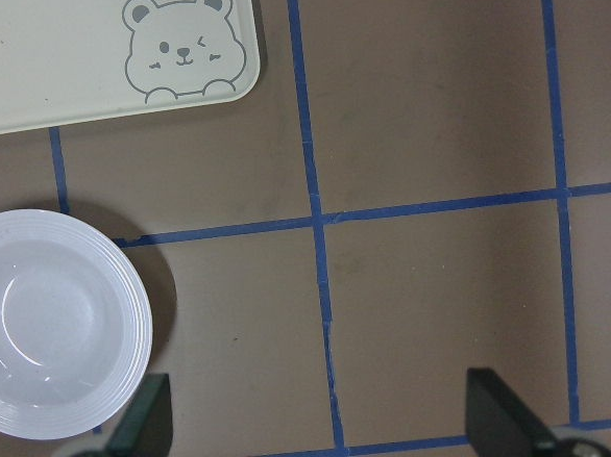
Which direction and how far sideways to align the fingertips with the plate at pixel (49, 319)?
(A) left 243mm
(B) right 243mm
(A)
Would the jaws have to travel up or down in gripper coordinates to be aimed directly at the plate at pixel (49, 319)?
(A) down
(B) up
(A)
